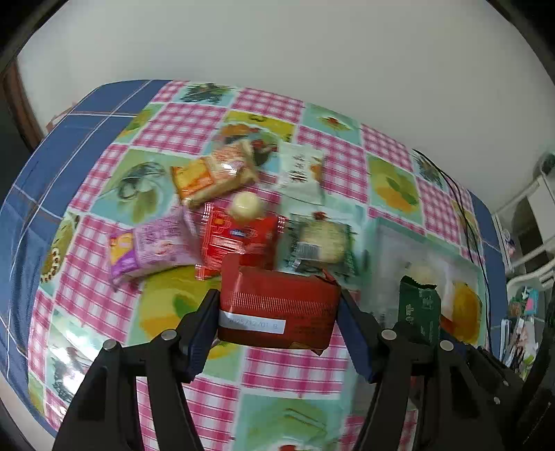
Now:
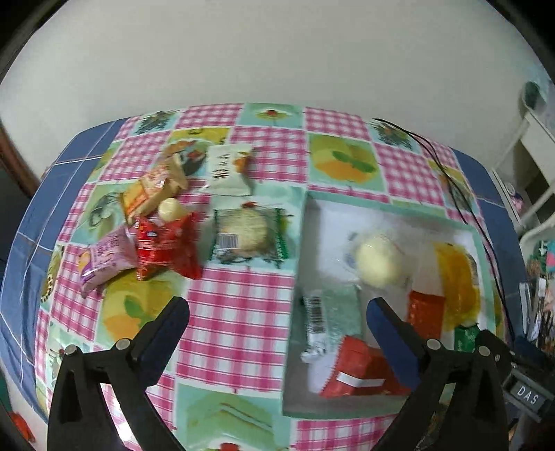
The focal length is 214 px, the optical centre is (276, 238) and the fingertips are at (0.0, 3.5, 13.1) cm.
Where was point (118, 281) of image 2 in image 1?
[164, 275]
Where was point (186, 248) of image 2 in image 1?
[268, 253]
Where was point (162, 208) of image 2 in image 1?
[240, 201]
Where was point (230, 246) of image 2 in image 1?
[312, 257]
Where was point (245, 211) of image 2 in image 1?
[325, 223]
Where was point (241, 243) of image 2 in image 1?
[323, 256]
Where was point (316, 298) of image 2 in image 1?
[383, 315]
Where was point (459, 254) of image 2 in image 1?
[470, 292]
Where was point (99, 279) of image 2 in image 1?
[141, 272]
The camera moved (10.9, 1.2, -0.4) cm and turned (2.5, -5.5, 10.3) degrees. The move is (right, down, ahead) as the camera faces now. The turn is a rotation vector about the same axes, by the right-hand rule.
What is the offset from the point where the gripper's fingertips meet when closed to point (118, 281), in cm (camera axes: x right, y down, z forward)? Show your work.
In image 1: (164, 275)
Lens distortion: too large to triangulate
Estimated depth ≈ 20.7 cm
Right of the camera ≈ -19.5 cm
Down from the camera ≈ 5.2 cm
From the fingertips = (right, down, depth) - fingertips = (-19.5, 5.2, 20.7) - (0.0, 3.5, 13.1) = (-19.5, 1.7, 7.6) cm
Is that point where the fingertips would close? no
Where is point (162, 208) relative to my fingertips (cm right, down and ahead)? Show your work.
In image 1: (240, 201)
Lens distortion: too large to triangulate
Estimated depth ≈ 21.5 cm
Right of the camera ≈ -12.8 cm
Down from the camera ≈ -3.4 cm
From the fingertips = (right, down, depth) - fingertips = (-12.8, -3.4, 21.5) - (0.0, 3.5, 13.1) = (-12.8, -6.9, 8.4) cm
Is that point where the fingertips would close? no
